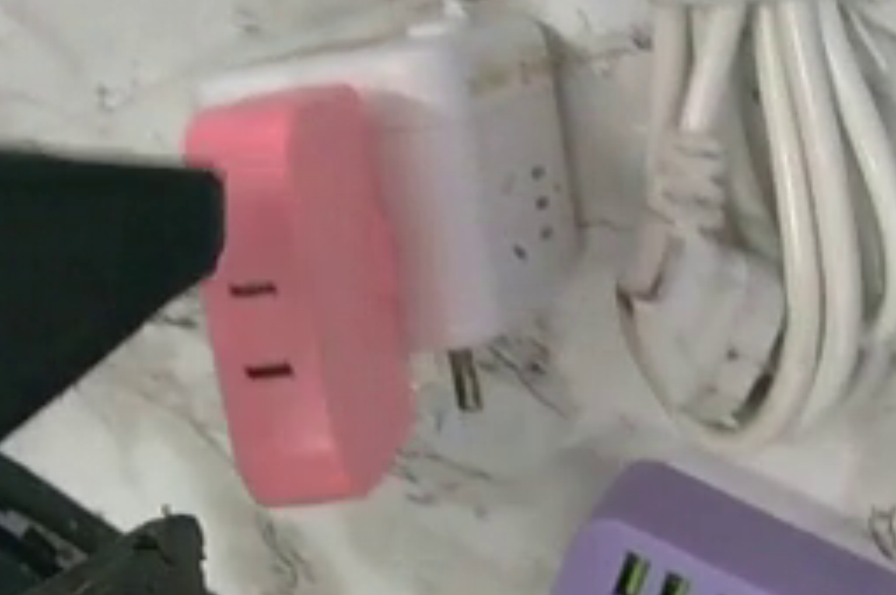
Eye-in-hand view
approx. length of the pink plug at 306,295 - 6.3cm
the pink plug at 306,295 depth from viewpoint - 20.8cm
